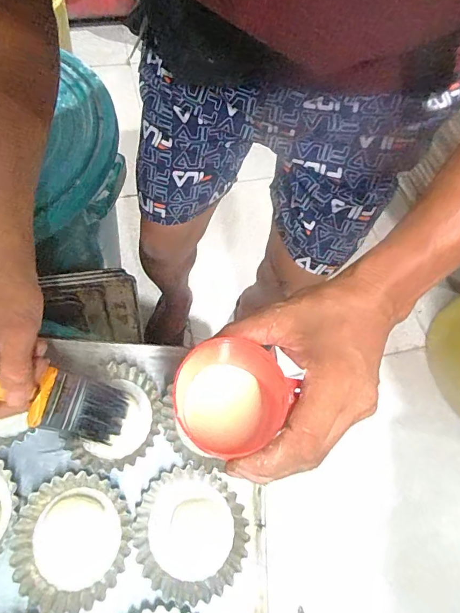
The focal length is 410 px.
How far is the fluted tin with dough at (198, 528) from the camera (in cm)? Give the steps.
Edge pixels: (190, 464), (190, 607)
True span ~ 12.8 cm
Apparent span = 607 - 464 = 143 px
Distance from the camera = focal length * true span / apparent span = 410 * 12.8 / 143 = 36.7 cm
